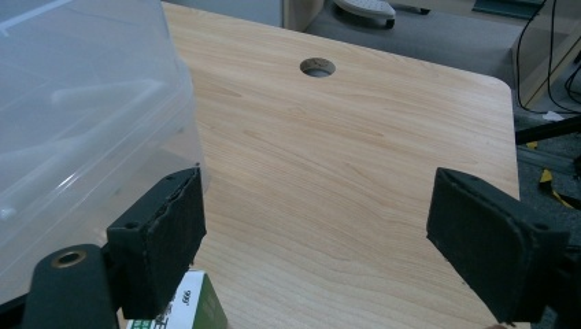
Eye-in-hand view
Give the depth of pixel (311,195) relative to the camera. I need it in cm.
About 27.6 centimeters.

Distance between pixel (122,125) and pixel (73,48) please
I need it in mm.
About 43 millimeters.

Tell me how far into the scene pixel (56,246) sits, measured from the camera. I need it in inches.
About 5.5 inches.

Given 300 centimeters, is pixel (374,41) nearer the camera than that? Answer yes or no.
Yes.

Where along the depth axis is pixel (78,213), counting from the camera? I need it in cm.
About 14.8 centimeters.

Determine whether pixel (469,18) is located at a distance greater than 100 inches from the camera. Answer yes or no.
No.

